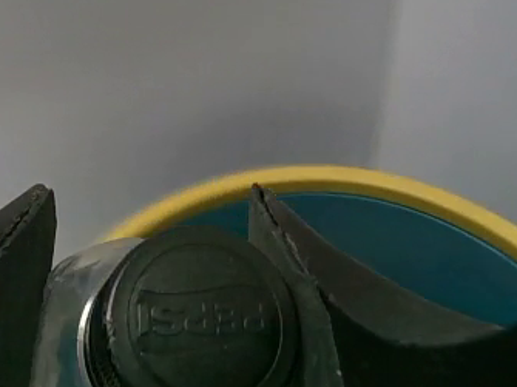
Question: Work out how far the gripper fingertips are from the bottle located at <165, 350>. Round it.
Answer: 0.06 m away.

